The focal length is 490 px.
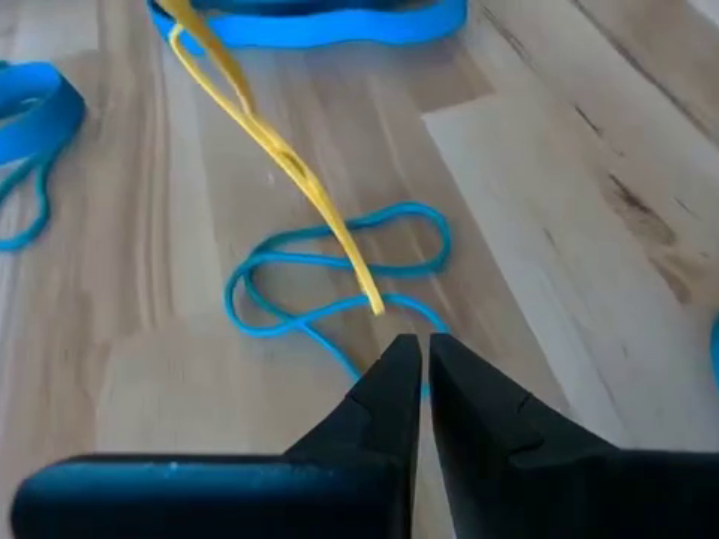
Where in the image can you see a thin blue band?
[313,259]

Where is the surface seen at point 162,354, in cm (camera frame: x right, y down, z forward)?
(-6.2, 2.7, 15.6)

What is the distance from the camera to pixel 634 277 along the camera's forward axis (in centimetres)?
14.4

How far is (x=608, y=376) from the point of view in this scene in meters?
0.131

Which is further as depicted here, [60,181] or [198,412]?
[60,181]

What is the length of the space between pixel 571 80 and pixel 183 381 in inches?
7.13

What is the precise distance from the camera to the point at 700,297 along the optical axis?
138 millimetres

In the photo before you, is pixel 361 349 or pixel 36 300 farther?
pixel 36 300

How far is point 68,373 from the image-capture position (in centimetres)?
15.7

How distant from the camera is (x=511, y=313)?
14.4 centimetres

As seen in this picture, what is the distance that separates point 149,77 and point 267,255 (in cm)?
12.4

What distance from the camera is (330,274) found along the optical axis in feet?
0.528

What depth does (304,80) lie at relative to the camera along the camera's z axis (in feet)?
0.697

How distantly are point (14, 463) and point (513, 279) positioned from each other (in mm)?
158

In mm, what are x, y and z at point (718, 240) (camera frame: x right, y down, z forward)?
(113, -9, 146)

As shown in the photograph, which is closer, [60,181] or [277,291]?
[277,291]

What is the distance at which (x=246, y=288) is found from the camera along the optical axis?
0.531 ft

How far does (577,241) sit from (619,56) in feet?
0.311
